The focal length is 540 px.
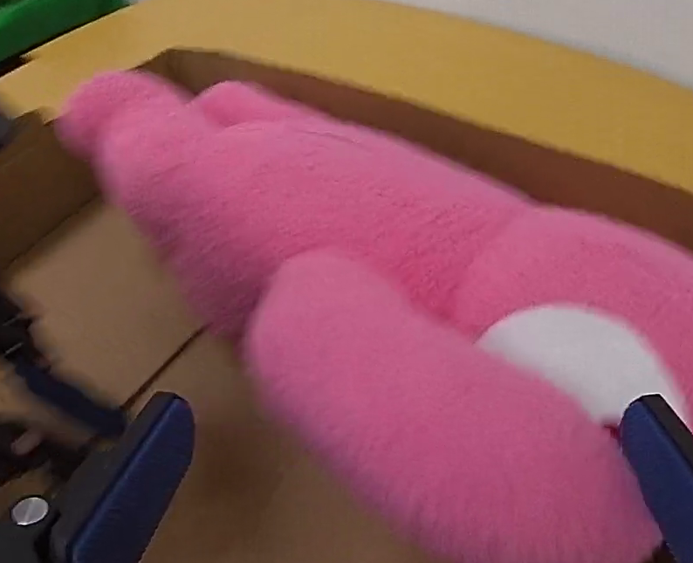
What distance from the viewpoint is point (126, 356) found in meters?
0.287

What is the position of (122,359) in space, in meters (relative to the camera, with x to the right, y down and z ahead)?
(-0.128, 0.045, 0.286)

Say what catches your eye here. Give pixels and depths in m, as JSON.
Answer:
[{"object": "yellow table", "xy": [590, 96], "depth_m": 0.518}]

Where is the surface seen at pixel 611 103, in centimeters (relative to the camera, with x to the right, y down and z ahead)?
(28.4, -19.1, 50.8)

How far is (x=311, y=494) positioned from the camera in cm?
23.6

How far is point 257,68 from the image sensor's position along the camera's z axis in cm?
35.1

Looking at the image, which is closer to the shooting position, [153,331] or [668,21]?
[153,331]

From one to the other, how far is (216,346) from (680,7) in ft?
2.026

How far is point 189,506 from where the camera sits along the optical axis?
9.13 inches

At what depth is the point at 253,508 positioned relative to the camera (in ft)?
0.758

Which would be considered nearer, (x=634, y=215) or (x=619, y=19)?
(x=634, y=215)

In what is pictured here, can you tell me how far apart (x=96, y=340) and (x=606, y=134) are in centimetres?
46.5

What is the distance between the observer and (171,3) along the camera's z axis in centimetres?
78.7

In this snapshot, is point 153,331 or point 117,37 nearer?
point 153,331

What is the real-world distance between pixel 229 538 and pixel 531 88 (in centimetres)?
51.1

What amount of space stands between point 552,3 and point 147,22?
592 millimetres

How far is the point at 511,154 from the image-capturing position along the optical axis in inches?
11.20

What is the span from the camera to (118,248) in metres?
0.352
